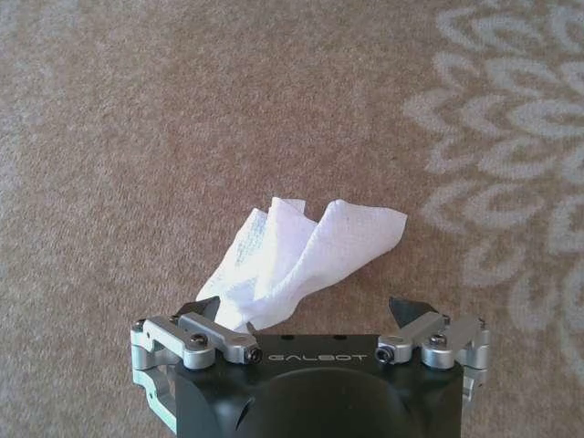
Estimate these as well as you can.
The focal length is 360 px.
Q1. Report the depth difference of the point at (140,236) with respect to the point at (521,304).
A1. My estimate is 5.0 cm.

Q2. In this image, which is closer: the point at (373,172) or the point at (238,87)?
A2. Looks like the point at (373,172).

Q3. Say the depth of the point at (323,56).
A3. Approximately 32.3 cm.

Q4. What distance separates the point at (227,25) from the camera?
A4. Roughly 35.0 cm.

Q5. How far from the point at (373,172) is the point at (521,304)?
A5. My estimate is 13.7 cm.

Q6. Could you estimate how far the point at (21,63) is from the camera?
A6. The depth is 36.8 cm.

